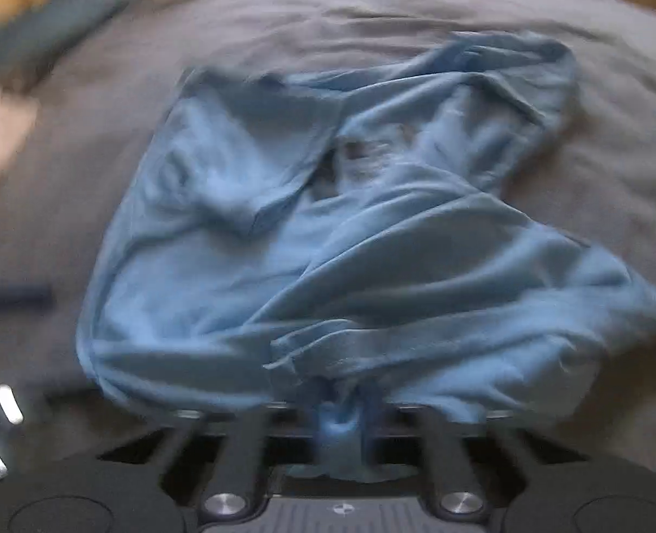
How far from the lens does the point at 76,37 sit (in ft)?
2.37

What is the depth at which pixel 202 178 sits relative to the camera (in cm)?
26.2

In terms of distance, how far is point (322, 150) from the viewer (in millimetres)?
261

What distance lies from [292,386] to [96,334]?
135mm

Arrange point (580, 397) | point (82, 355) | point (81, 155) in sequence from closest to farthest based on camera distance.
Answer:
point (580, 397), point (82, 355), point (81, 155)

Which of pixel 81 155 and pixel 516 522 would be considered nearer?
pixel 516 522

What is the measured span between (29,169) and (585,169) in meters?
0.52

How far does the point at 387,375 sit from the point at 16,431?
221 mm

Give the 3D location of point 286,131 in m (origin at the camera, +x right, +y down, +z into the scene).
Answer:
(-0.030, -0.099, 0.284)

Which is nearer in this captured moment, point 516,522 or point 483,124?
point 516,522

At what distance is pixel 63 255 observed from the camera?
250mm

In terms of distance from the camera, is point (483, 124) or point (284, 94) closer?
point (483, 124)

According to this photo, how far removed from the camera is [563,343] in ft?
0.38

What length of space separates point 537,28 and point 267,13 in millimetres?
371

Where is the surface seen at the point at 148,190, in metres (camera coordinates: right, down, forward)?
(-0.129, -0.056, 0.269)

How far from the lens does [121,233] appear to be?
0.25 metres

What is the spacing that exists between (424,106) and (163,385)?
243 millimetres

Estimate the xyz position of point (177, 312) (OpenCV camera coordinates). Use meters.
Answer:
(-0.079, 0.023, 0.202)

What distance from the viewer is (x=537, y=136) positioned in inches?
9.15

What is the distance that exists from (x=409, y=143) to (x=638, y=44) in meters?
0.46

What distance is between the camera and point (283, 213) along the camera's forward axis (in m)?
0.23

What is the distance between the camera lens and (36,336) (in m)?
0.21

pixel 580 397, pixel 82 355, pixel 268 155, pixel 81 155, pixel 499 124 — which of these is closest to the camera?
pixel 580 397
